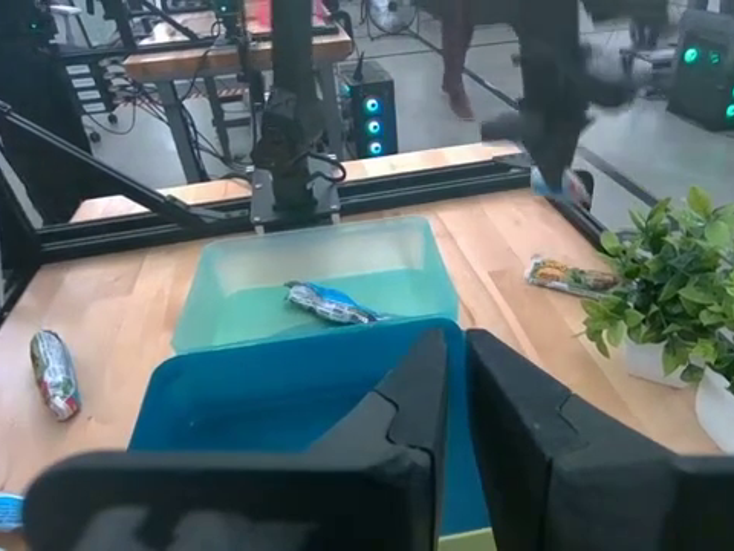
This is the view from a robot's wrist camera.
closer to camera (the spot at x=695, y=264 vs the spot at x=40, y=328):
the spot at x=695, y=264
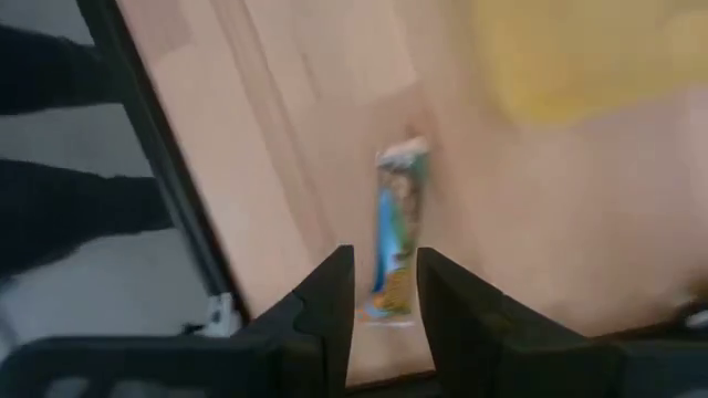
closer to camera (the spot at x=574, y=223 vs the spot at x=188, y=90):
the spot at x=574, y=223
